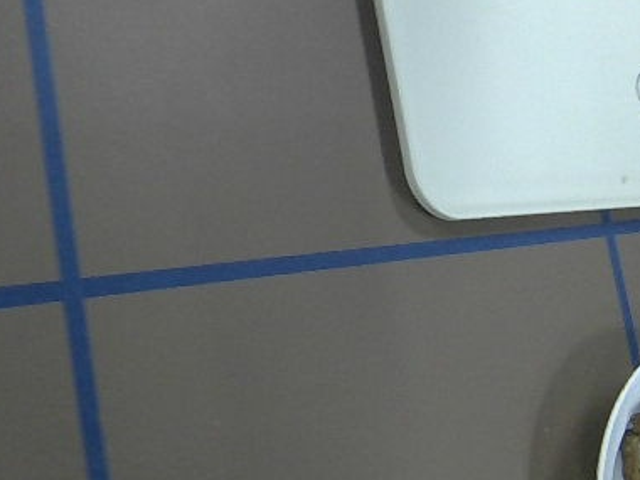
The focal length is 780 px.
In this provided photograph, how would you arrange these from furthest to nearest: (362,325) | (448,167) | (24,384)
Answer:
(448,167) → (362,325) → (24,384)

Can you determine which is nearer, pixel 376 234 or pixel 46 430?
pixel 46 430

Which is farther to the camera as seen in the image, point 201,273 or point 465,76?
point 465,76

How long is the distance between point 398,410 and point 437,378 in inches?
1.42

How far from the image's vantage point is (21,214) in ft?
1.174

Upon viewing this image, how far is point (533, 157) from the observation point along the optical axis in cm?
56.3

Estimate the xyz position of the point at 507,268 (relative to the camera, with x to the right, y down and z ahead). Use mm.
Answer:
(123, 19, 529)

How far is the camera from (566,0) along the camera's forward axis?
0.622 meters

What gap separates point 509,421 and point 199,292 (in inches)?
8.86

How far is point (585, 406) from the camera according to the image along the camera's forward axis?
1.775 ft

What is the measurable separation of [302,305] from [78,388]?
13.4 cm

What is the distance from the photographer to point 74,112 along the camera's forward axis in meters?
0.385

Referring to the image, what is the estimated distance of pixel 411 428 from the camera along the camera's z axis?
45.6 centimetres

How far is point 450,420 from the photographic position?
0.473 metres

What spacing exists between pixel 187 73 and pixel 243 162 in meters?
0.056

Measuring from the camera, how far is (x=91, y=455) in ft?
1.149

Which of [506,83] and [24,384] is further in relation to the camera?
[506,83]

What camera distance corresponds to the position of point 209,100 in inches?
16.91

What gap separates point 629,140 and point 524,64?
0.115 metres

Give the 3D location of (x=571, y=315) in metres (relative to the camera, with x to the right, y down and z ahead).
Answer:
(0.172, 0.053, 0.553)

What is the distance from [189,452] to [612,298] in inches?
13.64

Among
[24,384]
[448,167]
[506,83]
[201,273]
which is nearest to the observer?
[24,384]

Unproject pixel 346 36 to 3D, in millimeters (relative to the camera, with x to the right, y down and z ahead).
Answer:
(15, -124, 495)
